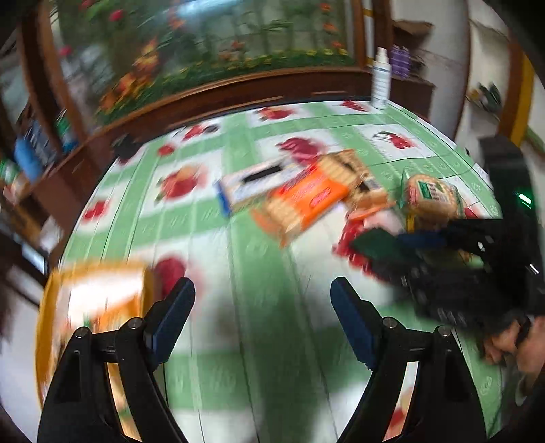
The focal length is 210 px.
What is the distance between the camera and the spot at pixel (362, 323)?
7.2 cm

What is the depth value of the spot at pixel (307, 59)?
92.4 cm

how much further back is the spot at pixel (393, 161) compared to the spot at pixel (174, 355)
13.0 cm

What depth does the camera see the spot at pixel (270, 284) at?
19.0 cm

